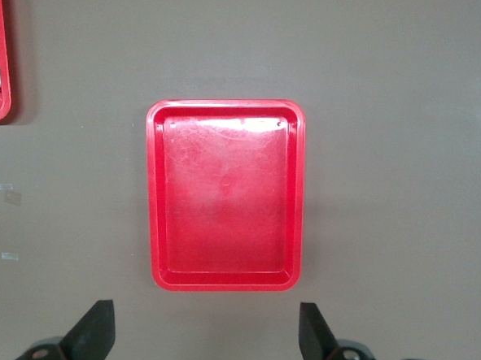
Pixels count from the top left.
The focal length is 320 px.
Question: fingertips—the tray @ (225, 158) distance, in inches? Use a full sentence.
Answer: The Euclidean distance from the gripper fingertips to the tray @ (225, 158) is 16.3in.

